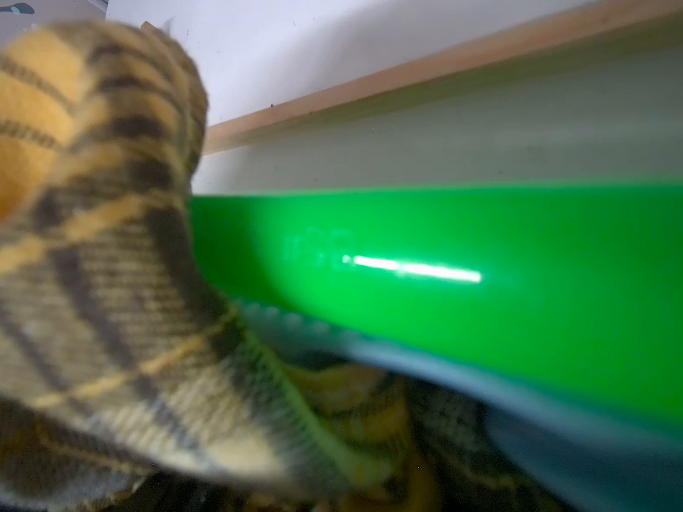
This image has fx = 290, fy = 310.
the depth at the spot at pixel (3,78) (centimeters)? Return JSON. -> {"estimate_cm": 5.7}
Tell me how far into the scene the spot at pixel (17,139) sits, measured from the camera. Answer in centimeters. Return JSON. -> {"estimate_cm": 5.9}
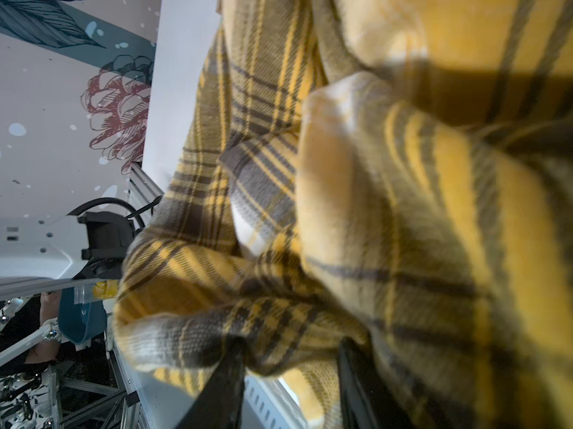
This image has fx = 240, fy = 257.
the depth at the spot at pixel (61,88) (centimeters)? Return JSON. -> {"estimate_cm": 49.3}
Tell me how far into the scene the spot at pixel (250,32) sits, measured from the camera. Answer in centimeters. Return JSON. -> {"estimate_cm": 12.0}
